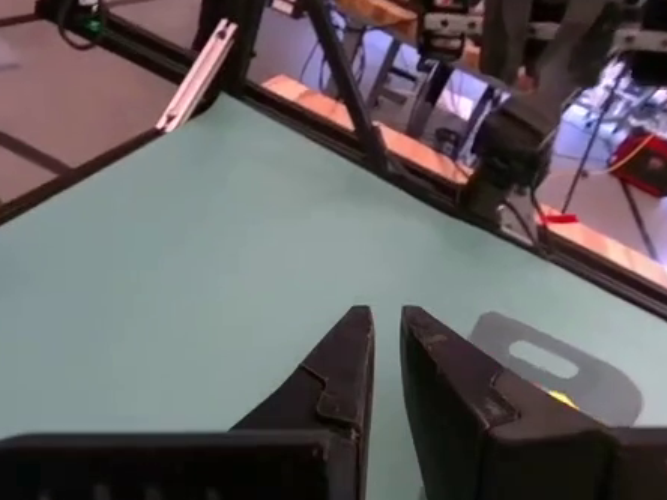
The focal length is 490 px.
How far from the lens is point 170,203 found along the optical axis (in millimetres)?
477

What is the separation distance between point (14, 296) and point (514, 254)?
53.3 centimetres

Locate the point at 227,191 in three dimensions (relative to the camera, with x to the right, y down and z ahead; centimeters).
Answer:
(-11.2, -6.2, 52.1)

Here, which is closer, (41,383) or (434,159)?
(41,383)

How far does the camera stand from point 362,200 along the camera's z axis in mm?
598

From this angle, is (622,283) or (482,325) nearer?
(482,325)

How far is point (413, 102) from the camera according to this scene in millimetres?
2710

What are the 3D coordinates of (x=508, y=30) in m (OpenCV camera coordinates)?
(0.116, -0.145, 0.317)

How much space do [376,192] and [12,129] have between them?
5.338 ft

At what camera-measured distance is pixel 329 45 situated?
0.62 meters

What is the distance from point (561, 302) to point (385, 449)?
0.33 meters

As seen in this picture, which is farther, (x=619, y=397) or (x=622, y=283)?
(x=622, y=283)

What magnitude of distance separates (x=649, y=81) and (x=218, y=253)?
1.204 feet

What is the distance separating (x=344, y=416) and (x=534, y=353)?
368 mm

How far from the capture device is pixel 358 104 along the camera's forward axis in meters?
0.61

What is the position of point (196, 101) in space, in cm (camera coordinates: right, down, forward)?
(-16.5, -17.9, 59.1)

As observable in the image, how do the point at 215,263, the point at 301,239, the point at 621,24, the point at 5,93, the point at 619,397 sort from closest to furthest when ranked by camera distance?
the point at 621,24, the point at 619,397, the point at 215,263, the point at 301,239, the point at 5,93

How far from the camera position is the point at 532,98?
1.749 ft

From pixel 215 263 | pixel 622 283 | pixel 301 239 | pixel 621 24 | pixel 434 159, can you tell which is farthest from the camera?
pixel 434 159

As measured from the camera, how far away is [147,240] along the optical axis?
430mm

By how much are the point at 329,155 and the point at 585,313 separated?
377 millimetres

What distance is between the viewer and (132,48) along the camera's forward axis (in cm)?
67.6

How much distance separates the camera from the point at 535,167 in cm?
56.4
